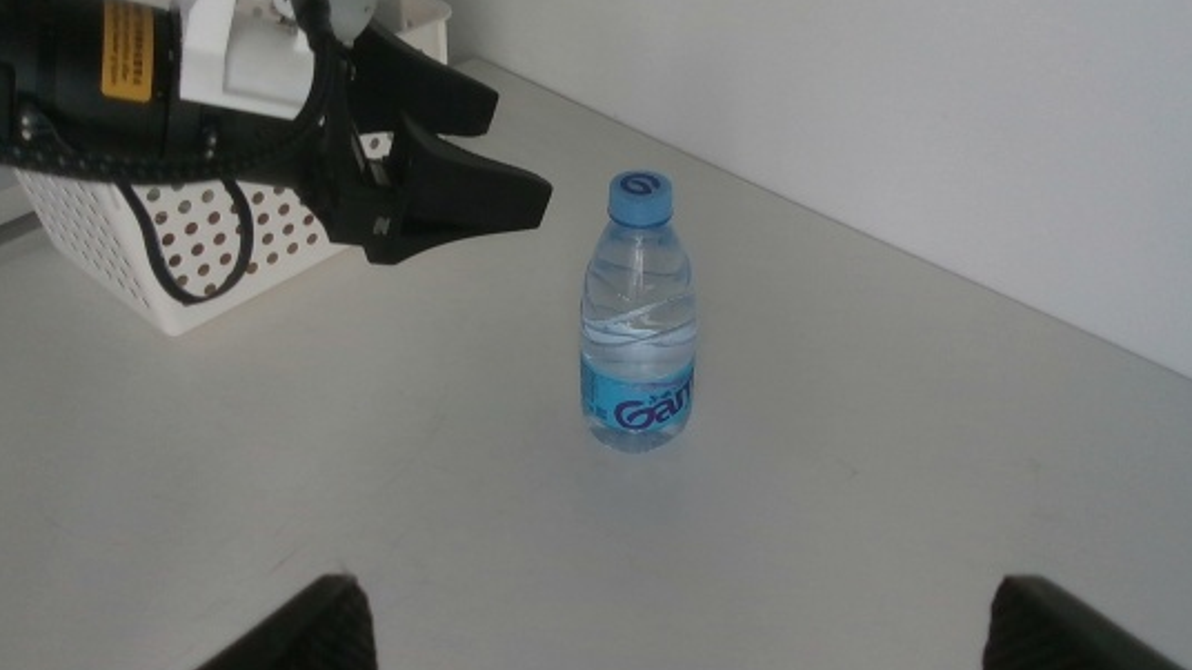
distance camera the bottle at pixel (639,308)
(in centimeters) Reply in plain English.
The bottle at pixel (639,308) has a depth from the camera of 51.3 cm.
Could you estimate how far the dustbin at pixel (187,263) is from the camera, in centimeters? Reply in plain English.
The range from the camera to the dustbin at pixel (187,263) is 62.0 cm.
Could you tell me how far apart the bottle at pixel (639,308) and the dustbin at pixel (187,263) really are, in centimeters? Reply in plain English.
distance from the bottle at pixel (639,308) to the dustbin at pixel (187,263) is roughly 29.8 cm
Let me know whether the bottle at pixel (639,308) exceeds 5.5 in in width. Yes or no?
no
